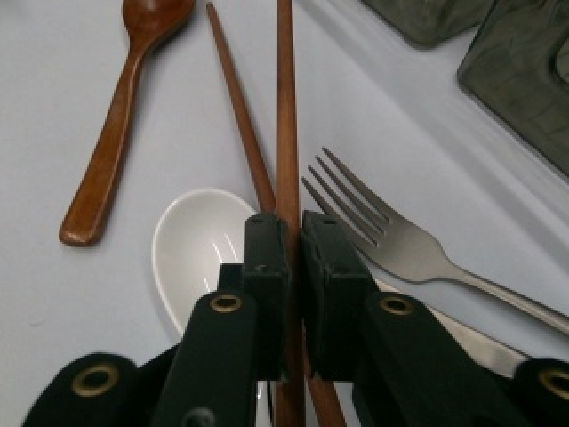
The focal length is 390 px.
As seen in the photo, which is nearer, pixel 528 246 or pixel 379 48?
pixel 528 246

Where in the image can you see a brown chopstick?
[285,107]

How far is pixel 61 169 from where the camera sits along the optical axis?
168 mm

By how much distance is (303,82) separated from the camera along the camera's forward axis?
19.3cm

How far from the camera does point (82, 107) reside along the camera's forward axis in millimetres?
186

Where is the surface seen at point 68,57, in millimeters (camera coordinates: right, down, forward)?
(-120, -86, 204)

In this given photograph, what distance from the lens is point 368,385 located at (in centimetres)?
6.7

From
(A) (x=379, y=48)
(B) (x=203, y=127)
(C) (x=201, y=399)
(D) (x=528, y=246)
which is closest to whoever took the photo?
(C) (x=201, y=399)

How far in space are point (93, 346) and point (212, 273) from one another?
5.1 centimetres

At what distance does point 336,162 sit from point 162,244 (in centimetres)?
8.1

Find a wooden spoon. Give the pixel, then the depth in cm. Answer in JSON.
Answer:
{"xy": [114, 132], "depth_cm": 17.0}

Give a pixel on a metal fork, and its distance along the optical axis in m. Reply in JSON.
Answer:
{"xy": [397, 244], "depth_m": 0.152}

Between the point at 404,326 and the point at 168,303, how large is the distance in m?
0.09

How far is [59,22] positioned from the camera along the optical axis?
218 mm

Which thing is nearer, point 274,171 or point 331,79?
point 274,171

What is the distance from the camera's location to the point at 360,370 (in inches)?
2.83

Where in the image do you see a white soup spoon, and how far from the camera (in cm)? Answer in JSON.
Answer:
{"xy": [198, 235], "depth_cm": 13.6}

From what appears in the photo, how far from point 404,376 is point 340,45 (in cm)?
18.8

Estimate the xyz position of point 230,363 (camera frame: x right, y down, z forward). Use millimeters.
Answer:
(-8, 21, 54)

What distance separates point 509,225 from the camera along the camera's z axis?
0.518 ft

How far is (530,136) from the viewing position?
17.1 centimetres
